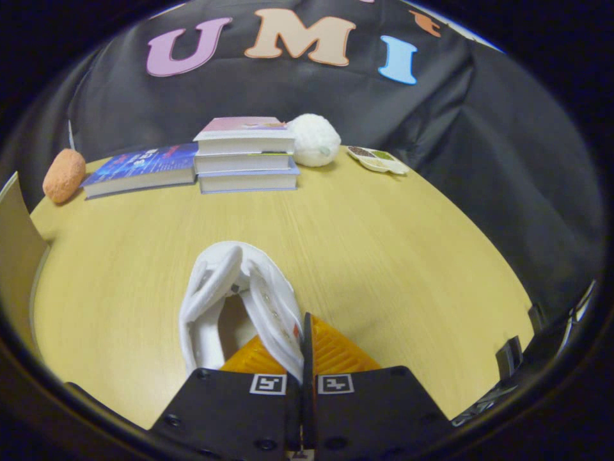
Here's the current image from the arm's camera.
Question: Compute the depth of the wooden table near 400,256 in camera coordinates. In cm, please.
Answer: I'd say 25.2 centimeters.

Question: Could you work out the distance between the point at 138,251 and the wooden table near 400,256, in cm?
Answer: Around 33.1 centimeters, point to point.

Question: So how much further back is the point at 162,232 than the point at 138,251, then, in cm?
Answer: by 3.5 centimeters

